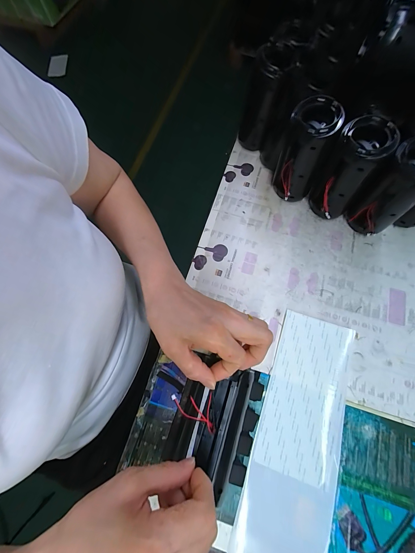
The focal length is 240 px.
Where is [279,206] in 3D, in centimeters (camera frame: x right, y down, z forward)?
(12.6, -12.2, 42.3)

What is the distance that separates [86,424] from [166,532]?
0.745 ft

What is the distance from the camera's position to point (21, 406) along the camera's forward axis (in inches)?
7.71

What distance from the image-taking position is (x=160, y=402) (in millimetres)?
317

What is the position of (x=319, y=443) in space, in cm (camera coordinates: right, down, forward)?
(13.7, 20.5, 29.8)

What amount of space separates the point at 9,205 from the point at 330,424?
0.40 m

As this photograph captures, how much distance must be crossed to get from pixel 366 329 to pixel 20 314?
16.06 inches

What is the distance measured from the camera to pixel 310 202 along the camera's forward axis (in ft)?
1.36

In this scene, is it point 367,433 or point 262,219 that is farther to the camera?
point 262,219

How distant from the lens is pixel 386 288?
0.37 meters

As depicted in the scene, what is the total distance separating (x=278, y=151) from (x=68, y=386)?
1.534 feet

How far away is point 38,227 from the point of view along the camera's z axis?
0.19 m

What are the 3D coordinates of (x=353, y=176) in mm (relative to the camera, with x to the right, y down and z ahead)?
(182, -126, 304)

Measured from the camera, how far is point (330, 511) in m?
0.28

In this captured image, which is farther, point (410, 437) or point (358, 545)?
point (410, 437)

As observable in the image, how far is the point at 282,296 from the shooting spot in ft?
1.21

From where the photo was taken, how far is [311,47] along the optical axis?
360mm

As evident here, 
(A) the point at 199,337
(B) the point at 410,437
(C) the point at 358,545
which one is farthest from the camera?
(B) the point at 410,437

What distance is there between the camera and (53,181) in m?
0.21

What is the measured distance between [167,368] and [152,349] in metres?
0.09

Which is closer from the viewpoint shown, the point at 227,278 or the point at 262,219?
the point at 227,278

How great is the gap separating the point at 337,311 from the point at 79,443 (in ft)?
1.39

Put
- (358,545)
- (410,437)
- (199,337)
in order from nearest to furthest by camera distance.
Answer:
(199,337), (358,545), (410,437)
